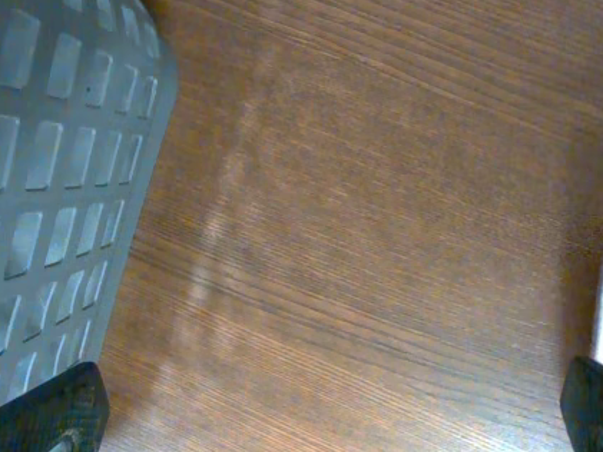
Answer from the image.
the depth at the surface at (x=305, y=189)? 28.8 centimetres
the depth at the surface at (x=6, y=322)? 20.0 centimetres
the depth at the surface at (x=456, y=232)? 26.9 centimetres
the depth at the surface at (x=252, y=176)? 29.5 centimetres
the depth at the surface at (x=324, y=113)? 28.1 centimetres
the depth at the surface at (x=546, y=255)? 25.8 centimetres
